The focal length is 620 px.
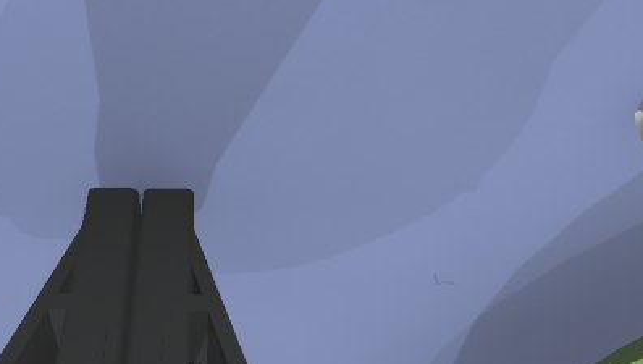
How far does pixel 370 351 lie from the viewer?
16.6 centimetres

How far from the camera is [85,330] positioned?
85 mm

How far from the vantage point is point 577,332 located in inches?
6.65

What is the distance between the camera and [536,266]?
0.14 metres

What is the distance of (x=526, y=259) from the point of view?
14.2 cm

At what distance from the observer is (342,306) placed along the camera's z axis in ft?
0.49

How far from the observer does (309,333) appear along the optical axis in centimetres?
15.6

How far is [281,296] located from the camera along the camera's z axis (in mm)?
143

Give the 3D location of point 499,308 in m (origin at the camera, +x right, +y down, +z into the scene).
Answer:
(0.039, 0.028, 0.156)

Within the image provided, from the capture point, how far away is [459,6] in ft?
0.30
